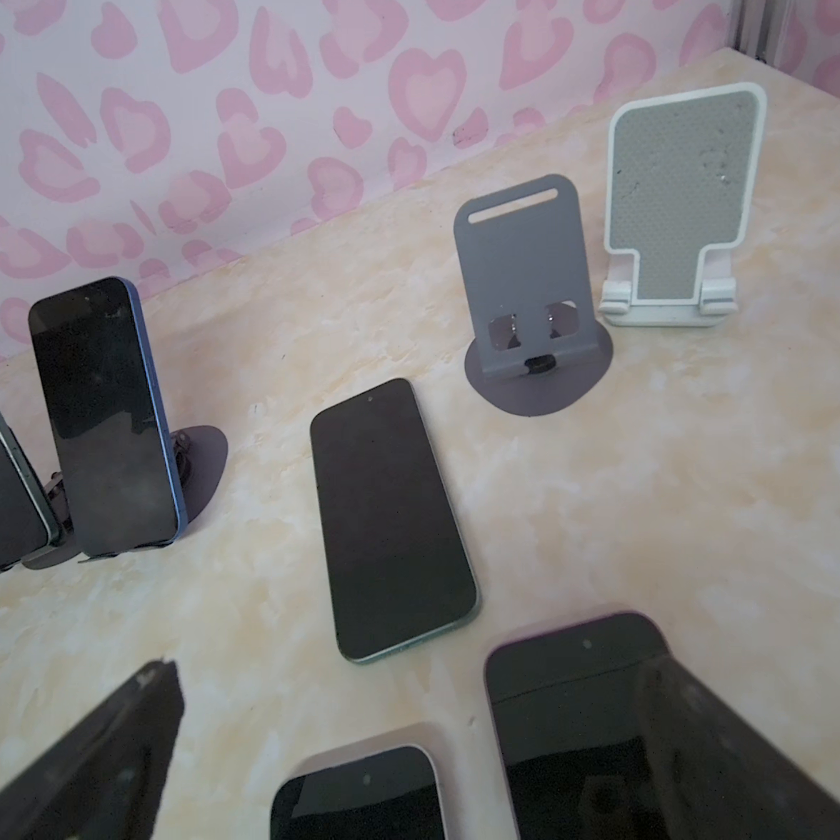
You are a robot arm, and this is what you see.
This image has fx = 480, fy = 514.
Question: left or right of the gripper, the blue-rimmed phone?
Answer: left

Question: how far do I still have to push forward to be even with the blue-rimmed phone
[m] Just the number.
Answer: 0.187

